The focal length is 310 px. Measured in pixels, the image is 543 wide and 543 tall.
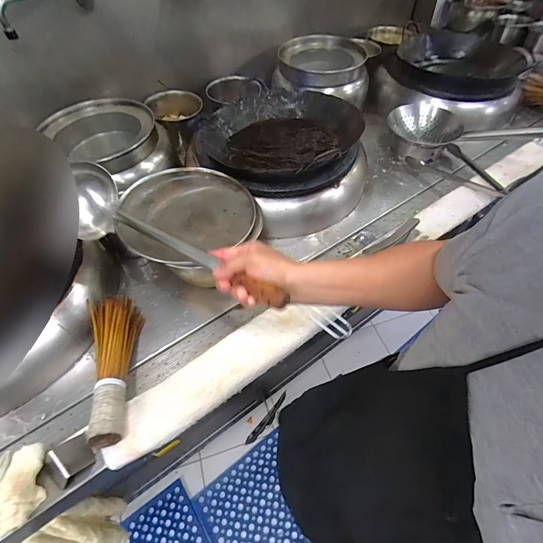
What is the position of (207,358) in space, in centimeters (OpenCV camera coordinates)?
(-12.1, 16.5, 60.0)

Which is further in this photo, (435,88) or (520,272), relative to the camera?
(435,88)

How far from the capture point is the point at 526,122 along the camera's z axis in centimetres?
113.9

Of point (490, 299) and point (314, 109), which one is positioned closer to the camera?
point (490, 299)

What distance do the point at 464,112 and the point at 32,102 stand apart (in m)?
1.38

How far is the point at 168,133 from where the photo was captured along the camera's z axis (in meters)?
1.01

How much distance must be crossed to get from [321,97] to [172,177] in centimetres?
52.3

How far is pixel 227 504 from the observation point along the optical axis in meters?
1.12

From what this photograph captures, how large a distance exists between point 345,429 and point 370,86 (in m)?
1.16

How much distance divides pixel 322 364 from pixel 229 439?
0.49 m

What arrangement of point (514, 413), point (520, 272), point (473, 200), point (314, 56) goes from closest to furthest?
point (514, 413) → point (520, 272) → point (473, 200) → point (314, 56)

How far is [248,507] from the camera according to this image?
1.12 metres

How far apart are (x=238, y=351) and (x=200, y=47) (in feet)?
4.58

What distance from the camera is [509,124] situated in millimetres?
1118

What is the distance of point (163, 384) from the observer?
581 millimetres

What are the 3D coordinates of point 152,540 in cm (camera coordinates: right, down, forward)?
(-40.3, 91.5, 107.0)

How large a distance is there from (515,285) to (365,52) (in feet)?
4.52

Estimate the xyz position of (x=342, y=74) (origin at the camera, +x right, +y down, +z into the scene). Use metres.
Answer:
(0.236, -0.654, 1.045)

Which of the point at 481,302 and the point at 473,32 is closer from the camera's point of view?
the point at 481,302

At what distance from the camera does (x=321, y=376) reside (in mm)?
1392

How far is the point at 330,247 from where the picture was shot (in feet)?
2.71

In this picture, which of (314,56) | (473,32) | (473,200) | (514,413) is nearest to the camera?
(514,413)

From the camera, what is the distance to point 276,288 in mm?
402
